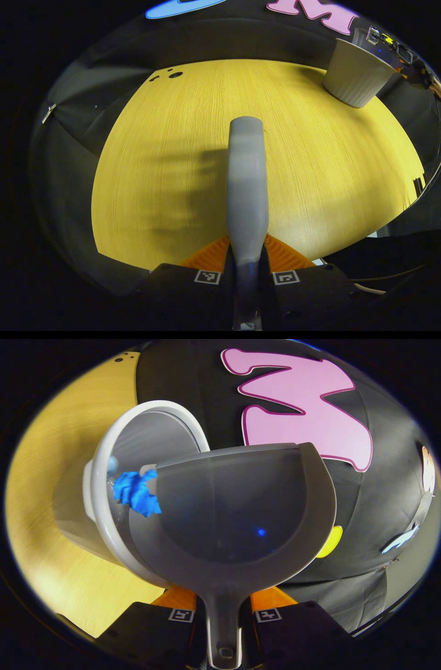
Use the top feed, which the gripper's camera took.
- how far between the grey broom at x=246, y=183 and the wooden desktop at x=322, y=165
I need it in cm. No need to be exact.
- Approximately 21 centimetres
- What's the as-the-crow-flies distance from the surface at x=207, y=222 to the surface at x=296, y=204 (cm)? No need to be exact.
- Approximately 14 centimetres
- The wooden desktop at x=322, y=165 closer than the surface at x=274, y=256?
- No
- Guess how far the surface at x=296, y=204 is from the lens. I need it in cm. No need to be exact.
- Approximately 20 centimetres
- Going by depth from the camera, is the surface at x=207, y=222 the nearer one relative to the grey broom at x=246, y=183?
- No
